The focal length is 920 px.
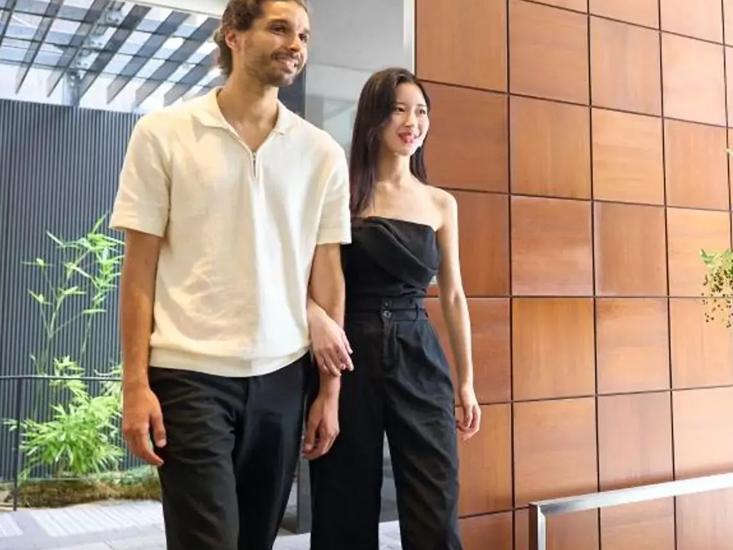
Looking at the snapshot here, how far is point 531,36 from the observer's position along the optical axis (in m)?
2.94

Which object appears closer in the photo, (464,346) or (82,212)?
(464,346)

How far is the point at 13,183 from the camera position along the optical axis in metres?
8.71

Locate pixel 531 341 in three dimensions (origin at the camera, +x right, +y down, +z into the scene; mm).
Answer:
(518, 207, 2845)

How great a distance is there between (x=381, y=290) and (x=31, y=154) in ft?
23.3

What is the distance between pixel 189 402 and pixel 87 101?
24.4 feet

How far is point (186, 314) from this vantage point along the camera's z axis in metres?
2.00

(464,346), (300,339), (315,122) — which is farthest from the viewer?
(315,122)

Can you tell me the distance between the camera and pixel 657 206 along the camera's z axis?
311 centimetres

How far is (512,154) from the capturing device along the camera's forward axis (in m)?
2.87

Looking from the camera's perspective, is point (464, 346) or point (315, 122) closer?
point (464, 346)

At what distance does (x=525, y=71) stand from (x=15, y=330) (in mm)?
6647

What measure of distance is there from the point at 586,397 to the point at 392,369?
928 mm

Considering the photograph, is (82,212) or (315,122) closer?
(315,122)

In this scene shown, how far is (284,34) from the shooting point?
6.80ft

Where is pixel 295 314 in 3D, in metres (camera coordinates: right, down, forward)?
(-0.14, 0.09, 2.11)

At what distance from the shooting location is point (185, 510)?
1.92m

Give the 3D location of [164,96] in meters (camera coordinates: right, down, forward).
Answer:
(-1.63, -1.54, 8.62)

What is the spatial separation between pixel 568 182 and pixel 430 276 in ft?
2.68

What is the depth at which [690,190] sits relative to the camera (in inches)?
125

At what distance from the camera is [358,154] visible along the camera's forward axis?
2.43m

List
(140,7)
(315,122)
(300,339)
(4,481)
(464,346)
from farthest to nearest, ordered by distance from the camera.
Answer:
(4,481) → (140,7) → (315,122) → (464,346) → (300,339)

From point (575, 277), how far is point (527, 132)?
491 millimetres
